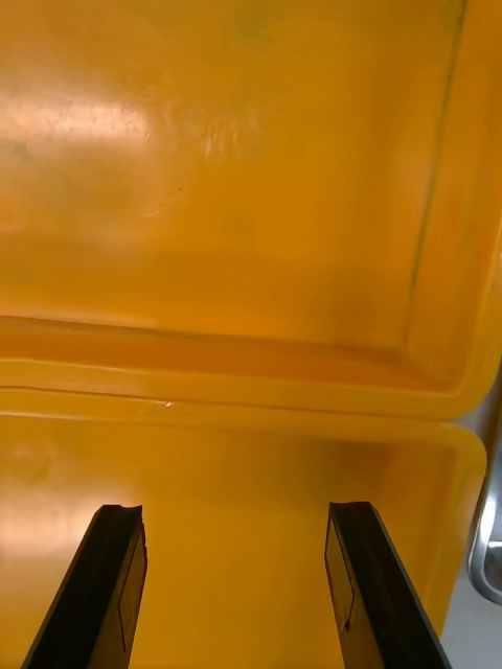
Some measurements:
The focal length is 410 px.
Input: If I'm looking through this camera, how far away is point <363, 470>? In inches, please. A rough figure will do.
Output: The depth is 11 inches.
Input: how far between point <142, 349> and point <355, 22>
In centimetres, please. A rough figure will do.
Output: That's roughly 22 centimetres.
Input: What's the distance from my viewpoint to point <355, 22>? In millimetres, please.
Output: Somewhere near 234 millimetres.
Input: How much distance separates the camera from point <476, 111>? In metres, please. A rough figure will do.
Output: It's roughly 0.22 metres from the lens.
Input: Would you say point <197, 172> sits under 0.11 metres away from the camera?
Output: no
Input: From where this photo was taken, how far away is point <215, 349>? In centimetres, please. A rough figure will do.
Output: I'd say 24 centimetres.
